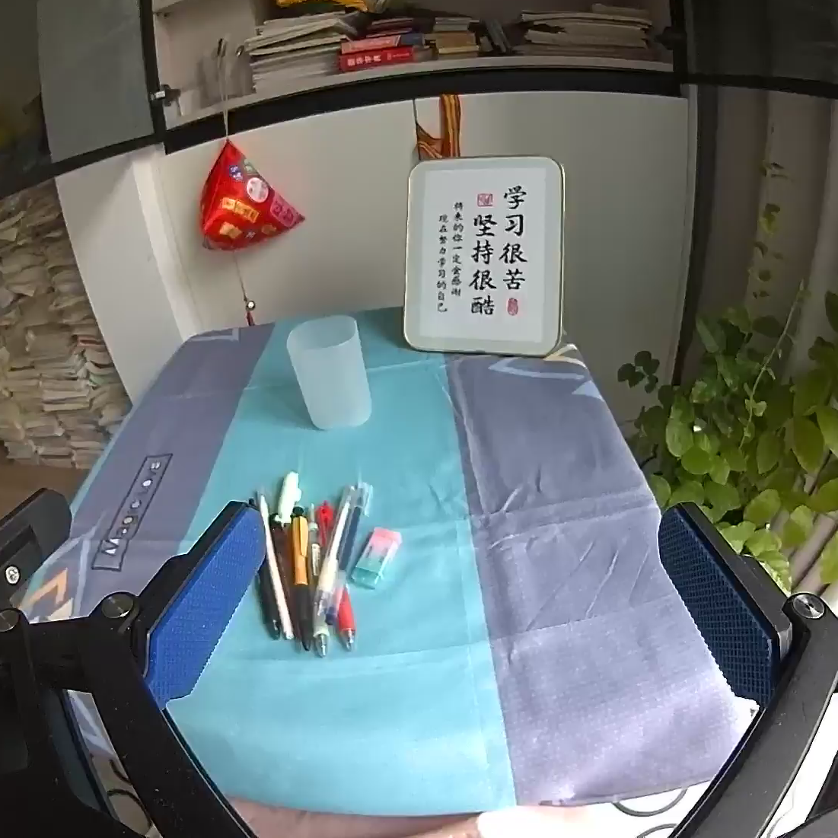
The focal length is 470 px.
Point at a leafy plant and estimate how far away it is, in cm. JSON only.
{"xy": [771, 427], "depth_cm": 54.2}
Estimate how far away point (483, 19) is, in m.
0.83
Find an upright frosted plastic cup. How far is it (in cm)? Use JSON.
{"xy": [331, 372], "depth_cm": 42.4}
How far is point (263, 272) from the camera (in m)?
0.85
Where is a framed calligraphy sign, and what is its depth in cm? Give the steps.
Pixel: (483, 254)
Edge pixels: (483, 353), (487, 156)
Size in the image = √((487 − 483)² + (353 − 156)²) = 197 px
Actual size ≈ 23.8 cm
Distance from the camera = focal length × actual size ÷ size in the image = 470 × 23.8 ÷ 197 = 56.8 cm
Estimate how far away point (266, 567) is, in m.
0.31
